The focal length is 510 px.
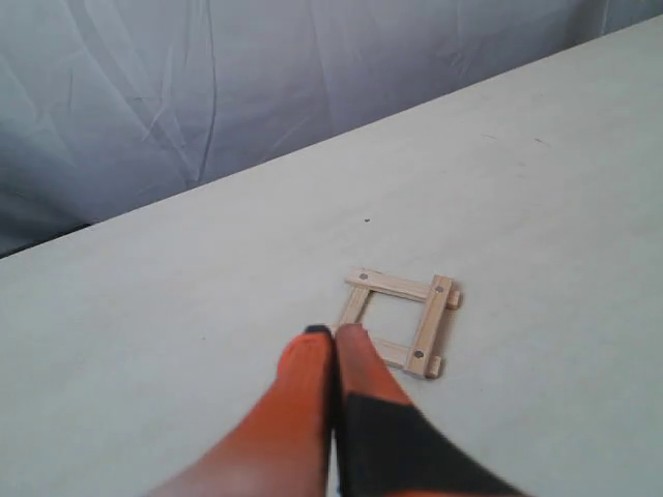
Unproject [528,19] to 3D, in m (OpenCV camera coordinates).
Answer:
(0.349, -0.363, 0.903)

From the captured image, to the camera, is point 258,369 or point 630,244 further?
point 630,244

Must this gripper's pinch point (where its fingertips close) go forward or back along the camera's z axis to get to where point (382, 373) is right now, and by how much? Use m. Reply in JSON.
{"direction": "back", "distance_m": 0.027}

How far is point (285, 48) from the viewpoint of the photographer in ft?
2.481

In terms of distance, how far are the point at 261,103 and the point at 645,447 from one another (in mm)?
644

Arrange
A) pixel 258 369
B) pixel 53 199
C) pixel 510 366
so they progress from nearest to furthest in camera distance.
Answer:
pixel 510 366, pixel 258 369, pixel 53 199

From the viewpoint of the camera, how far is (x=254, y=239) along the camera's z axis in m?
0.591

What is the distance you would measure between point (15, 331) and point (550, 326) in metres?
0.523

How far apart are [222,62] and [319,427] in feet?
2.361

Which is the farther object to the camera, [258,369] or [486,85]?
[486,85]

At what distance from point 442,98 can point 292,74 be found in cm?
23.5

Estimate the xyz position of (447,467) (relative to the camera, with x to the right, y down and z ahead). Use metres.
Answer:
(0.015, 0.031, 0.066)

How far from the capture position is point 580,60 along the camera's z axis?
0.831m

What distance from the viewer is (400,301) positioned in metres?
0.496

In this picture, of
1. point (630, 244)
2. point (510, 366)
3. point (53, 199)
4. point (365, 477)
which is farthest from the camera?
point (53, 199)

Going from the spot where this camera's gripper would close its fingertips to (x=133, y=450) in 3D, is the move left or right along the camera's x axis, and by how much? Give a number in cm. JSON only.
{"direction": "left", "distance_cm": 16.0}

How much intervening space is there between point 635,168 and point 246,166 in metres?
0.559

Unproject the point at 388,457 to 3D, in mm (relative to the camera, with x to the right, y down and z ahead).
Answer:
(8, 30, 68)

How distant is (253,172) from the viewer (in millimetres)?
698

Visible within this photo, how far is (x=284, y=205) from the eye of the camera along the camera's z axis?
2.078ft

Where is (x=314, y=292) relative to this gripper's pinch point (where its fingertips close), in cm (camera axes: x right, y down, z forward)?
(-1.7, 3.6, 39.8)

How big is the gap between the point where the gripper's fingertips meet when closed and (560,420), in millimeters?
340

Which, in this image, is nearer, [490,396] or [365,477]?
[365,477]

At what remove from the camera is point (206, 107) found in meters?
0.762

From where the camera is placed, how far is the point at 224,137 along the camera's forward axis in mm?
804

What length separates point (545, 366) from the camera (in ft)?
1.394

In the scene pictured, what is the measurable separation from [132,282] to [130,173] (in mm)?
277
